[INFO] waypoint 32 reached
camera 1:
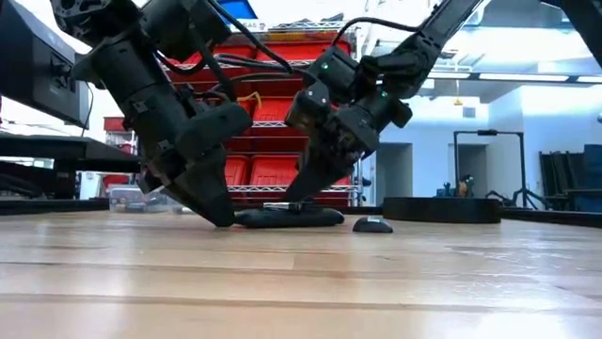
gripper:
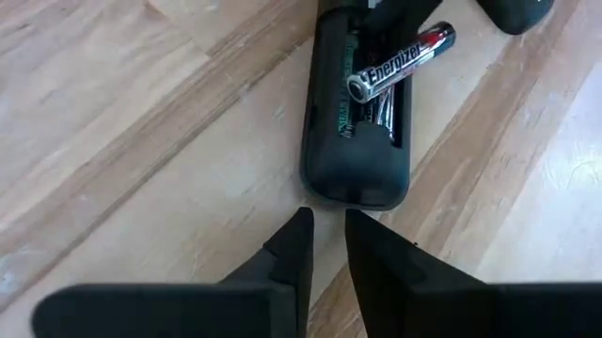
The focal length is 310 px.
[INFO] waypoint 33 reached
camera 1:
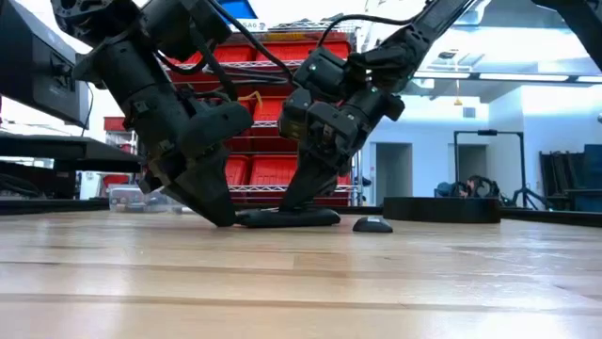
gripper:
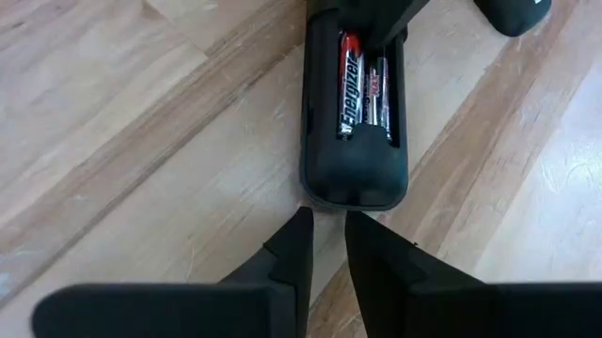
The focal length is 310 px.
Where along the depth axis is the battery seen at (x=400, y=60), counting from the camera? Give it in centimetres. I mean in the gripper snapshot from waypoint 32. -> 10.6 cm
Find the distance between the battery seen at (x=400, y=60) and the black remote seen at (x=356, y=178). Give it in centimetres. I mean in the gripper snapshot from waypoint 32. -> 4.4 cm
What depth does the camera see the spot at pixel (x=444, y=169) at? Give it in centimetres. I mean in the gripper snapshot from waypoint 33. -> 13.0 cm
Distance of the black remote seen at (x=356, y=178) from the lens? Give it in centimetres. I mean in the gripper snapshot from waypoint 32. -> 10.3 cm
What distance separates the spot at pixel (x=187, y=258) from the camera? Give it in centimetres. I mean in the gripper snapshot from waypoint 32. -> 9.9 cm
